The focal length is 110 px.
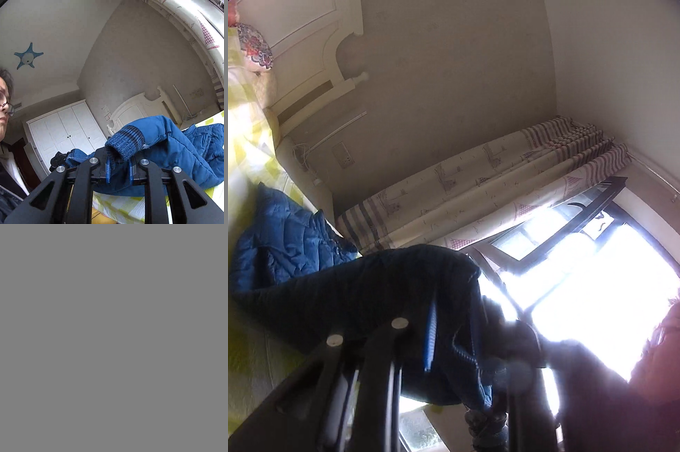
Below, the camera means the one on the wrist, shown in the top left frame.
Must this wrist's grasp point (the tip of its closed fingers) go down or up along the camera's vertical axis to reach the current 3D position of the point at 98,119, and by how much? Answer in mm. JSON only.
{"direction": "down", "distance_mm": 138}

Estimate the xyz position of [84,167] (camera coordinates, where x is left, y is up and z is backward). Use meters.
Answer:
(0.022, -0.042, -0.073)

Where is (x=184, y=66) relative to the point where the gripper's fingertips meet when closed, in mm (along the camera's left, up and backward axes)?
(-825, 575, -812)

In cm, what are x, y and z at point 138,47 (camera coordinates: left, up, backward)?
(-36.0, 92.7, -128.7)

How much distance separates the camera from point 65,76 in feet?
8.142

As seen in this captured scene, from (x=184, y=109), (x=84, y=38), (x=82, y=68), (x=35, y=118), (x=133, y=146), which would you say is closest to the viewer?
(x=133, y=146)

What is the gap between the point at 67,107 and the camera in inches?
102.69

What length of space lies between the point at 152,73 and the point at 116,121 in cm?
119.5

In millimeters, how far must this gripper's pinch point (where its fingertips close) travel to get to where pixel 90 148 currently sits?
2496

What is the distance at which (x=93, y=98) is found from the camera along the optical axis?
2.561 metres

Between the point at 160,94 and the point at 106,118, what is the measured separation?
54.68 inches

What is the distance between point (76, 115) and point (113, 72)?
57.36 inches

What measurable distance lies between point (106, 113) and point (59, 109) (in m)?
1.245

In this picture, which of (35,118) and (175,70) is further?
(35,118)

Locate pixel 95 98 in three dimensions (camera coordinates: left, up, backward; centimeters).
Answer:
(40.3, 31.9, -251.2)

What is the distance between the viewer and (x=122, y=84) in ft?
5.773

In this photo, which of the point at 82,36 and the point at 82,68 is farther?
the point at 82,68

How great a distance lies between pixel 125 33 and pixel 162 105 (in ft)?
4.078

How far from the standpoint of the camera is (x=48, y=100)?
104.48 inches

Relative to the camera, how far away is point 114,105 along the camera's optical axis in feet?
6.820

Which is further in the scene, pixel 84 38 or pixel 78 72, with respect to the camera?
pixel 78 72

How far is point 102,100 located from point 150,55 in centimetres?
141.4

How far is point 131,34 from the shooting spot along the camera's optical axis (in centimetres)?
126.6

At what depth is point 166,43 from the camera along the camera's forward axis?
0.981m

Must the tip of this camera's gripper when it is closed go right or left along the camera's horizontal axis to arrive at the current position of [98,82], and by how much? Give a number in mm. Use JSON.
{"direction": "left", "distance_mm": 298}

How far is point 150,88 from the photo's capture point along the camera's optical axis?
54.87 inches

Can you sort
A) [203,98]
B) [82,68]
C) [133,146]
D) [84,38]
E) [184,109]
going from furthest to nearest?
[82,68]
[84,38]
[184,109]
[203,98]
[133,146]
